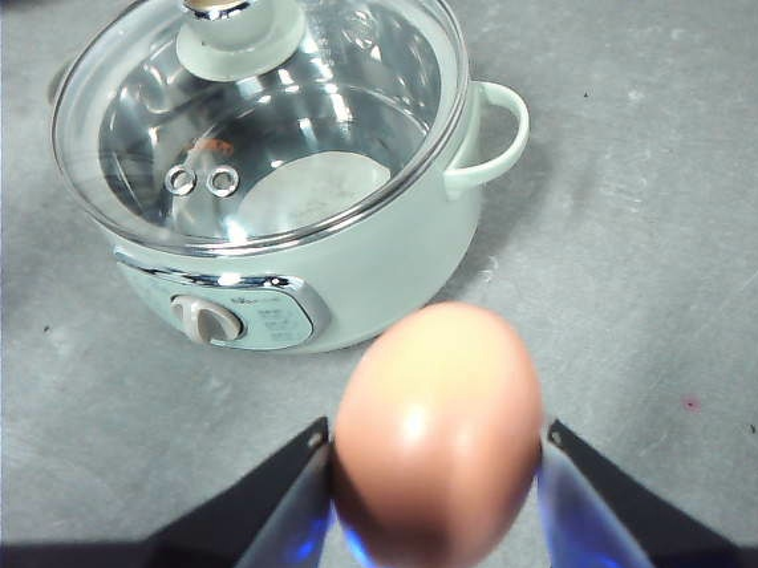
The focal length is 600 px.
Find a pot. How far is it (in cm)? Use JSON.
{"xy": [286, 173], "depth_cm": 46.5}
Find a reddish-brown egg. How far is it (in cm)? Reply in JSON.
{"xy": [438, 437], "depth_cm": 10.4}
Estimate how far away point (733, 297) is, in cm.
40.6
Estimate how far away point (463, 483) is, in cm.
10.3
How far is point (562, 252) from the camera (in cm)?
43.6
